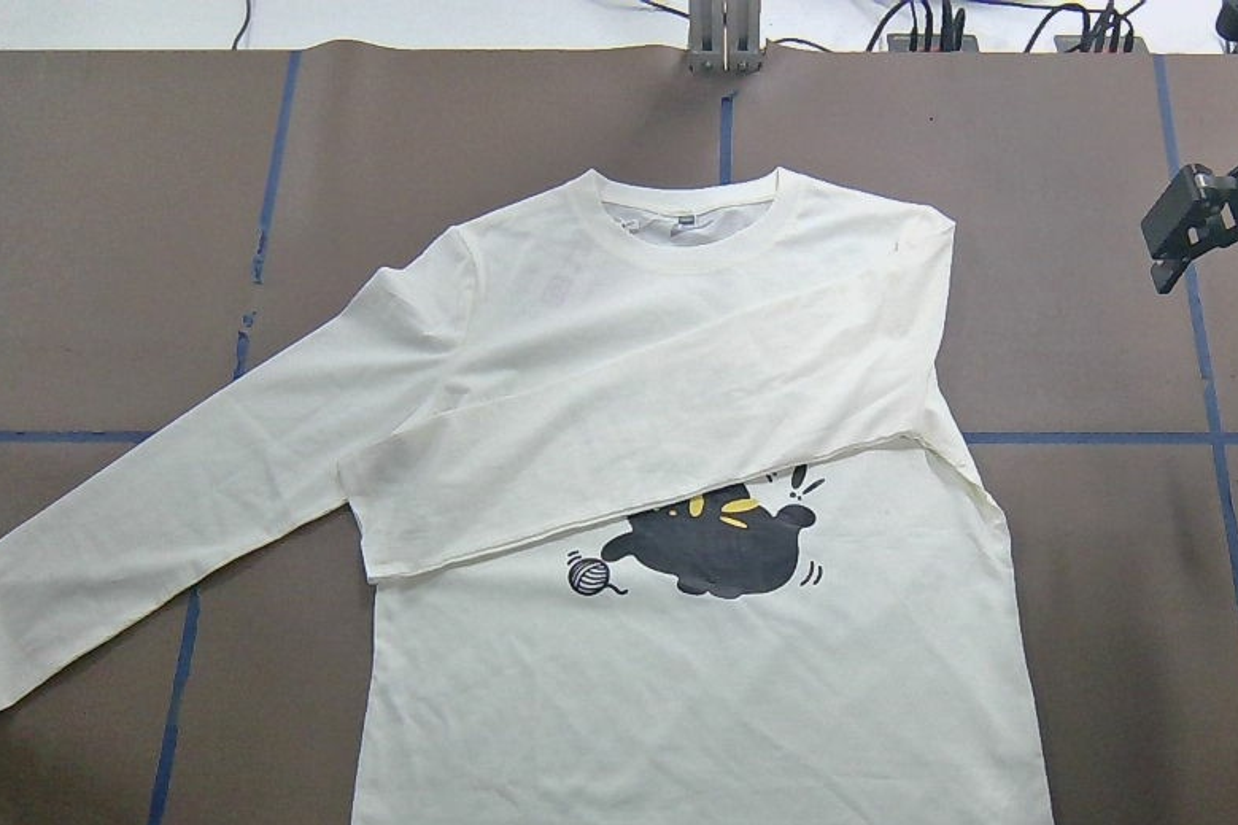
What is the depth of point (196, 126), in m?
1.00
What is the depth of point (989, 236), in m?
0.97
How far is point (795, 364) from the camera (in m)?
0.92
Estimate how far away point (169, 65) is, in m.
1.03
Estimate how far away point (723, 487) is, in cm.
87.4
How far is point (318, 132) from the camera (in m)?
0.99
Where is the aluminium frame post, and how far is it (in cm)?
(725, 35), 99.1 cm
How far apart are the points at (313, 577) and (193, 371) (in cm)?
21.7
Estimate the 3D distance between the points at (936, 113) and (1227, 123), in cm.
26.7
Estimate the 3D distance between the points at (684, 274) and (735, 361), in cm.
9.4
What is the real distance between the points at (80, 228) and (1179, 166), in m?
0.97
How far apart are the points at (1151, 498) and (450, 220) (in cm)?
63.7
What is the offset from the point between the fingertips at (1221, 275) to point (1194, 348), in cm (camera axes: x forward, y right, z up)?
16.9, 4.9, -1.6
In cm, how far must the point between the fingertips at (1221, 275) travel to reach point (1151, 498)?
19.0
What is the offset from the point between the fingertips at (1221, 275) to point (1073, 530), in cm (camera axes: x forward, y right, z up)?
10.6, -7.1, -17.1
